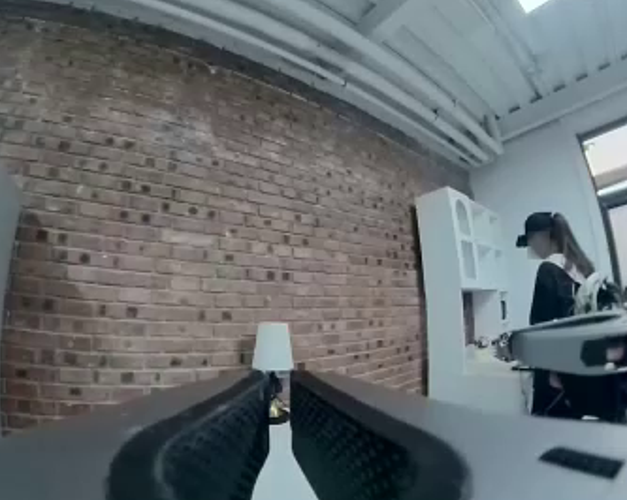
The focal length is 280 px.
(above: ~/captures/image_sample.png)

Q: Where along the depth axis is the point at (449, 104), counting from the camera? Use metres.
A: 1.83 meters.
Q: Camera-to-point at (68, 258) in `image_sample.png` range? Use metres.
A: 0.76 meters.
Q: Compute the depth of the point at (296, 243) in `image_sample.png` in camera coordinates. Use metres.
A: 1.35 meters.
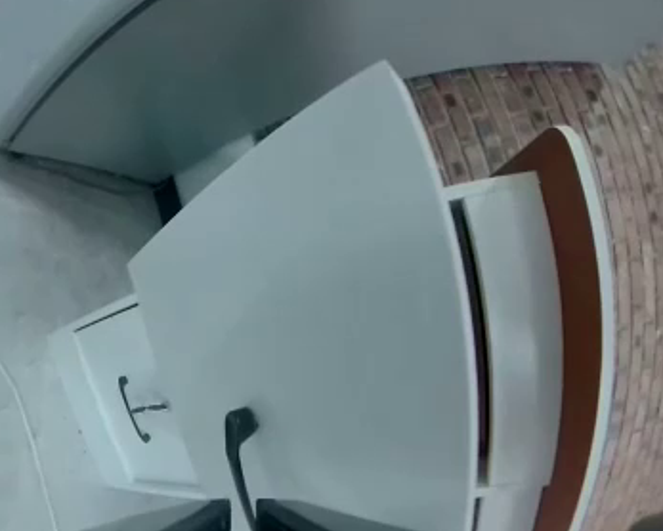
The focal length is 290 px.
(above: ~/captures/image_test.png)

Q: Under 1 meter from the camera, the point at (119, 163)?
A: Yes.
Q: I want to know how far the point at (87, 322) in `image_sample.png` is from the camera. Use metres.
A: 0.77 meters.
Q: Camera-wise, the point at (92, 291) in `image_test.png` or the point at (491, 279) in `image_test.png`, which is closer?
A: The point at (491, 279) in `image_test.png`.
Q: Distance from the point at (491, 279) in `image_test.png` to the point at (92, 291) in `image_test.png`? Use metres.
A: 0.66 meters.
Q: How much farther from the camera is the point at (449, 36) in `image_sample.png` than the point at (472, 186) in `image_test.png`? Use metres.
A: 1.37 meters.
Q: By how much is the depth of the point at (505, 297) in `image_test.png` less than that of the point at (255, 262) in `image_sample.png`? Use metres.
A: 0.93 meters.
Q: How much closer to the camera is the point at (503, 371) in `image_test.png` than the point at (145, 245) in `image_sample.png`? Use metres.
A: 0.67 meters.
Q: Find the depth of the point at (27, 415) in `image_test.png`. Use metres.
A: 0.24 meters.
